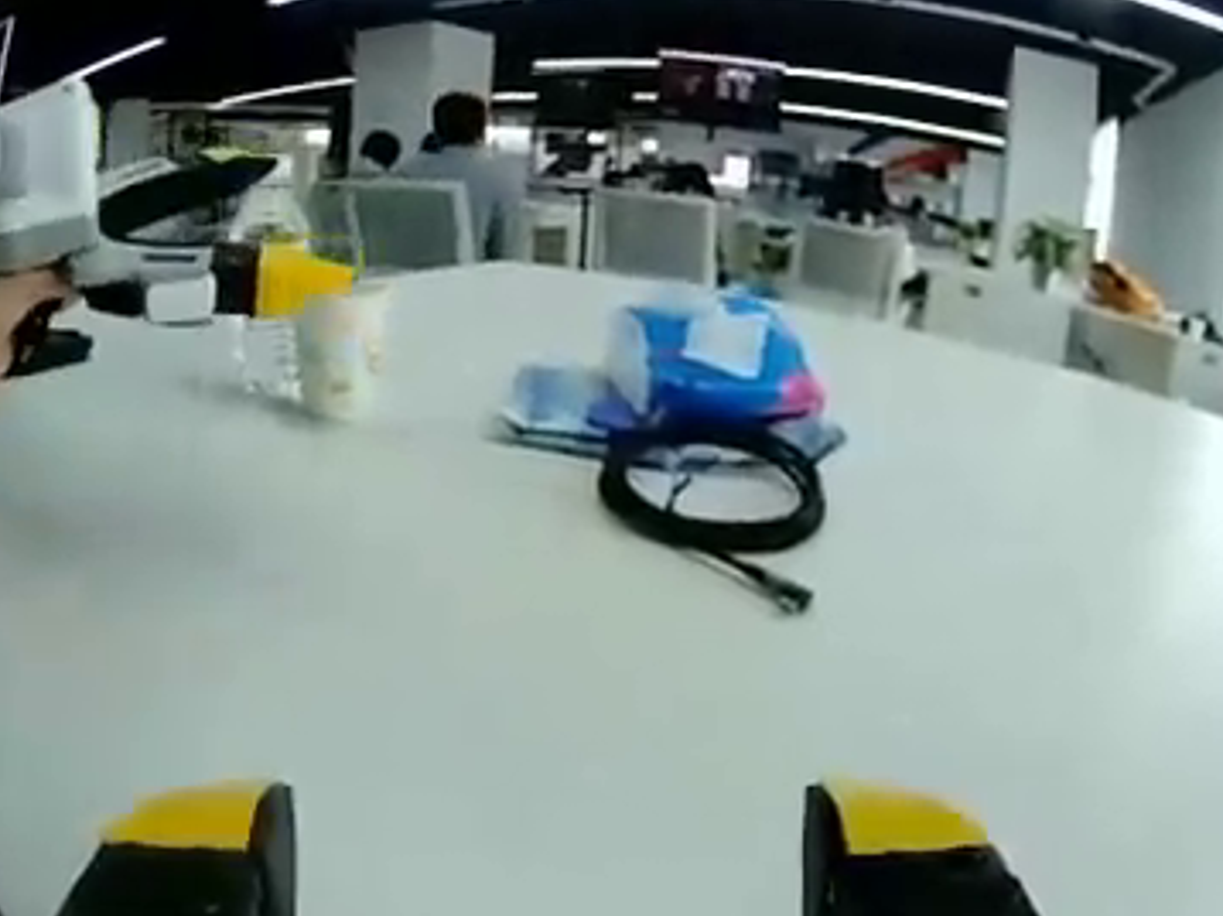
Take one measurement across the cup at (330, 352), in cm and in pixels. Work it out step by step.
True size ≈ 5.6 cm
Opposite edges: (298, 352), (384, 352)
Size in pixels = 384 - 298 = 86 px
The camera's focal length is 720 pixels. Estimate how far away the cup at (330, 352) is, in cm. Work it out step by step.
Distance from the camera = focal length · true size / size in pixels = 720 · 5.6 / 86 = 46.9 cm
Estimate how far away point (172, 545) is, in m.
0.31
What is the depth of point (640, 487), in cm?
39.5
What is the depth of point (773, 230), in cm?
289.9
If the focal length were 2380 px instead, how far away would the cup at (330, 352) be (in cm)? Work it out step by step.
Distance from the camera = focal length · true size / size in pixels = 2380 · 5.6 / 86 = 155.0 cm
